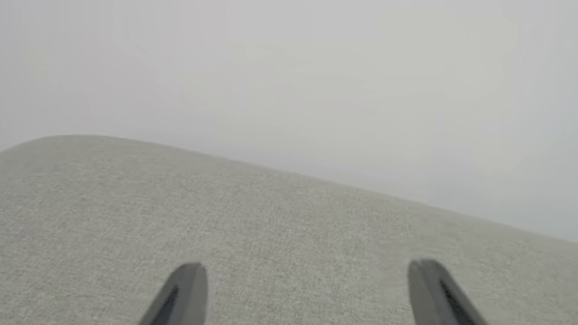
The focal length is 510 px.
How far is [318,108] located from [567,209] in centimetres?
33.9

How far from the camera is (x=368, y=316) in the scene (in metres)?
0.29

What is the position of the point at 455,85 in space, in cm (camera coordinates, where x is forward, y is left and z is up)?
(59.3, -19.2, 8.7)

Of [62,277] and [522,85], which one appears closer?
[62,277]

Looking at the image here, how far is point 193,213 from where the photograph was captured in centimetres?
38.2

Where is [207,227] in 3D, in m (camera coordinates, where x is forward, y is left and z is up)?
(0.366, 0.058, -0.047)

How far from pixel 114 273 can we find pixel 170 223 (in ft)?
0.23

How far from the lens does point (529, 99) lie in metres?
0.59

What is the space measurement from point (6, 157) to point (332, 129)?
13.76 inches

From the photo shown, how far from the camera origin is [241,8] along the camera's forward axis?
0.60 metres

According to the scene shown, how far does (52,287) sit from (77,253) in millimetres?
36

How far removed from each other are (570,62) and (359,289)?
0.41m

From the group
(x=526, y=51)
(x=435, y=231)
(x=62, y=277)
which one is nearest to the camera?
(x=62, y=277)

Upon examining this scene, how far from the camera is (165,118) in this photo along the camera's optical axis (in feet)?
2.16

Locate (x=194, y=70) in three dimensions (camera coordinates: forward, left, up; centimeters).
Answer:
(63.2, 11.1, 10.7)

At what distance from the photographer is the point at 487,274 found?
358mm

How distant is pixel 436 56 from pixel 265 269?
1.210 feet

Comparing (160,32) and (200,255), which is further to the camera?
(160,32)

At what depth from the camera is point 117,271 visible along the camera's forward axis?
1.001 feet

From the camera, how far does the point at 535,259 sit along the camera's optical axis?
0.40 metres

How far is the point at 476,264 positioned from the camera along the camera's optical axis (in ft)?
1.22

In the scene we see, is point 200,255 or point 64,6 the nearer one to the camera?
point 200,255

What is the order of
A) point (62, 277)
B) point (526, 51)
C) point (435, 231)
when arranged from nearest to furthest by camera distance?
point (62, 277), point (435, 231), point (526, 51)
